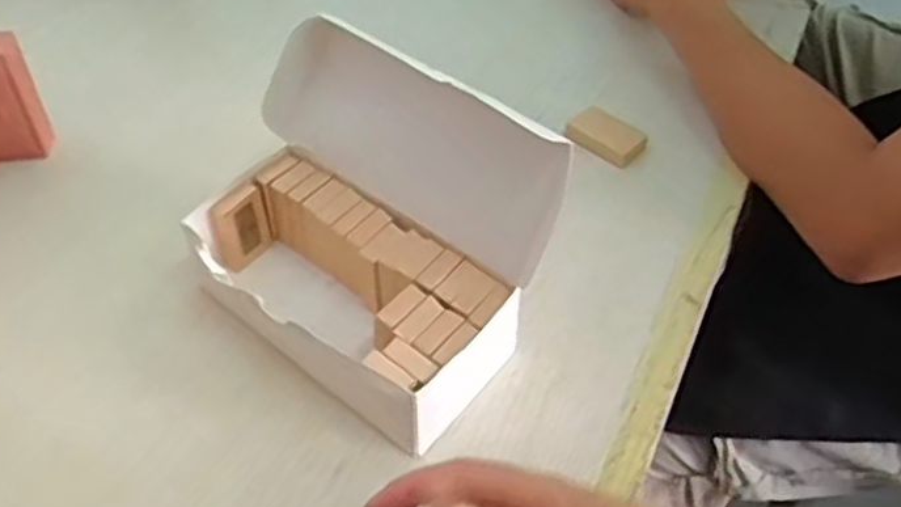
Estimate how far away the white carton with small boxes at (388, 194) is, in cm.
45.2
